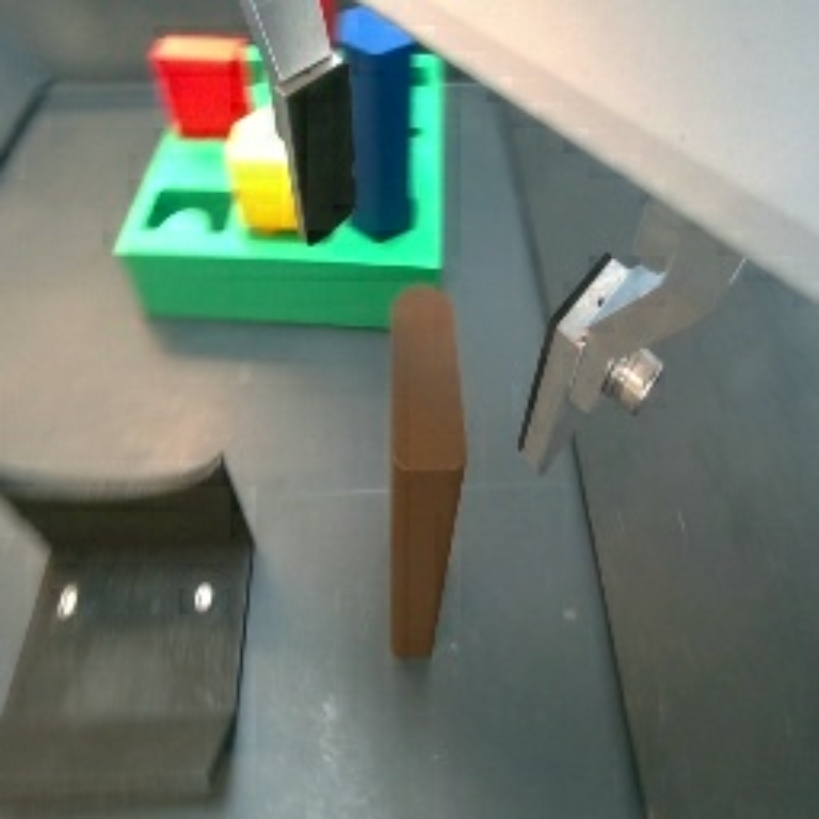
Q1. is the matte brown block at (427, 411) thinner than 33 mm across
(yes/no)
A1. yes

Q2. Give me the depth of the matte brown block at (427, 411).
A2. roughly 16.7 cm

